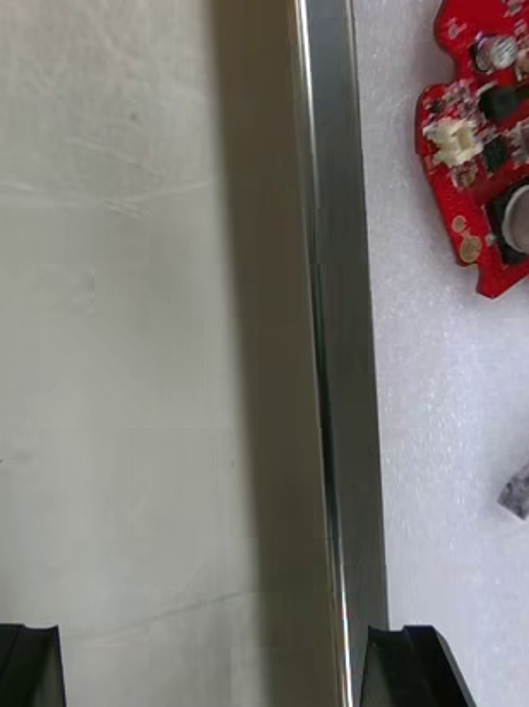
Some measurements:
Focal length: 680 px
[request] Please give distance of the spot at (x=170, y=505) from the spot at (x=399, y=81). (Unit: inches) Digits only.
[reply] 4.3
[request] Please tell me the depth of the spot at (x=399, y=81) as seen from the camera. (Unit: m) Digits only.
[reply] 0.153
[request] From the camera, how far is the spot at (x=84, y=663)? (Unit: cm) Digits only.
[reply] 14.7
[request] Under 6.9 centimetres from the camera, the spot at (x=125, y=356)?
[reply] No
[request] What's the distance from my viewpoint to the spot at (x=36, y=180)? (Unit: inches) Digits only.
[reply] 4.9
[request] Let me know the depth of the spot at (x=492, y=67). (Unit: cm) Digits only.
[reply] 15.8
